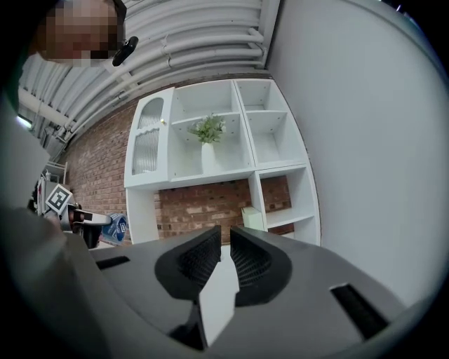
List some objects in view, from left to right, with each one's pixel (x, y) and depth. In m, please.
green plant: [208, 130], 0.509 m
white vase: [208, 150], 0.555 m
white shelf cabinet: [262, 139], 0.770 m

